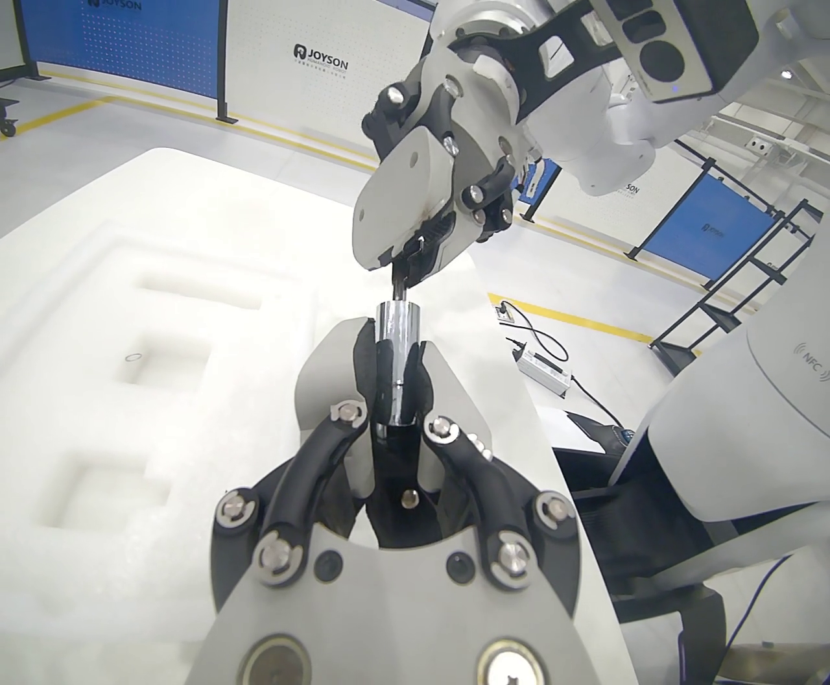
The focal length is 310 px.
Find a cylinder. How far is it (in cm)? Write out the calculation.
Position in the image: (396, 329)
Edge pixels: (394, 426), (398, 300)
Span in pixels = sqrt((398 - 394)^2 + (426 - 300)^2) = 126 px
True span: about 4.8 cm
Distance from the camera = focal length * true span / span in pixels = 310 * 4.8 / 126 = 11.8 cm
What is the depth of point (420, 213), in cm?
10.7
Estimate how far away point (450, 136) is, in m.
0.128
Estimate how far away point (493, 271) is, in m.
2.078
